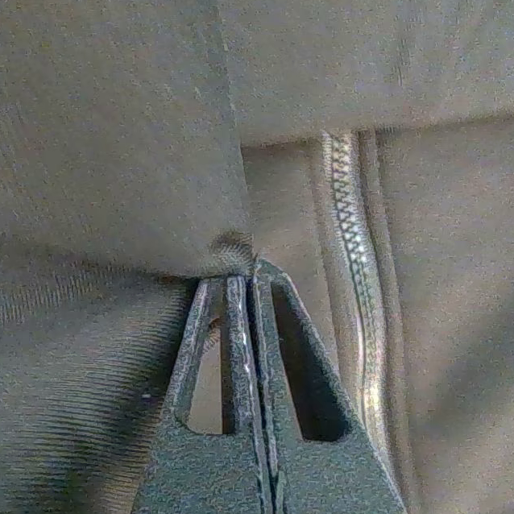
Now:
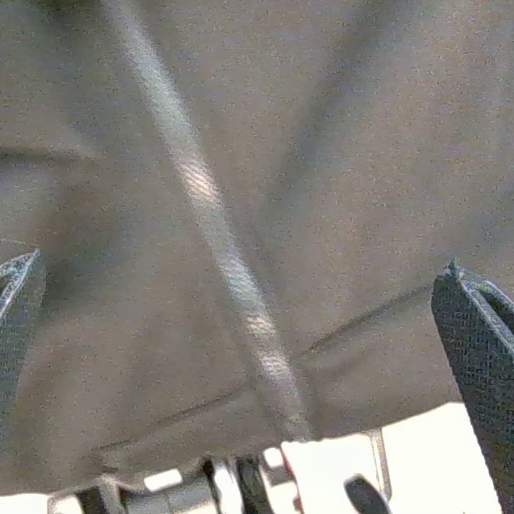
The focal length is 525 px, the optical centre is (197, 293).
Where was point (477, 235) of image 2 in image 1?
out of view
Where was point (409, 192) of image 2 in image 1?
out of view
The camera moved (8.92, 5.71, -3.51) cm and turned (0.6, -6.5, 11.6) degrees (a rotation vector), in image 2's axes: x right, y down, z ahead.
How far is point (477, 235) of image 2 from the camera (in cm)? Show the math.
Same point in image 1: out of view, so can't triangulate
Depth by eye ≈ 23.4 cm
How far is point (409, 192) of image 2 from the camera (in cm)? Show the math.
Same point in image 1: out of view, so can't triangulate
Depth by eye ≈ 22.8 cm
